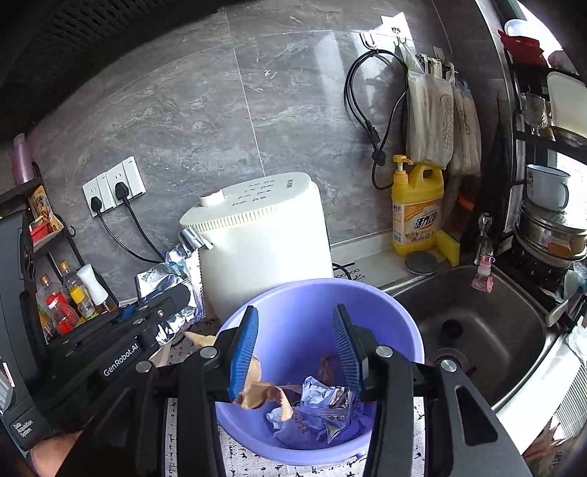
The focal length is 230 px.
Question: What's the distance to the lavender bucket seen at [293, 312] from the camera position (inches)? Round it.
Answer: 10 in

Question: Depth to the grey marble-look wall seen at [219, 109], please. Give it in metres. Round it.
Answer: 0.36 m

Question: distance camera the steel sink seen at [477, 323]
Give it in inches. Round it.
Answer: 16 in

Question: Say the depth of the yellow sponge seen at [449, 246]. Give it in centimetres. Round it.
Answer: 44 cm

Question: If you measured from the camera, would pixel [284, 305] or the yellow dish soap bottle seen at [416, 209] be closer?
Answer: pixel [284, 305]

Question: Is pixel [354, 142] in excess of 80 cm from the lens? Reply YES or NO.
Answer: NO

